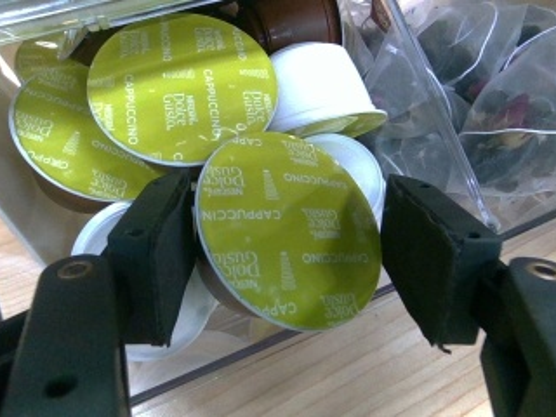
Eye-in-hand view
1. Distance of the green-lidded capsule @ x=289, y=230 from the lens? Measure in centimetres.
I'd say 8.2 cm.
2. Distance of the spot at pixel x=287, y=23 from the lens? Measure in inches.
Approximately 5.4 in.
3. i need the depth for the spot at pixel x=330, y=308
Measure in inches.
Close to 3.1 in.
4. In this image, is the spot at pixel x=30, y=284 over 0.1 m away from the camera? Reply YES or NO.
YES
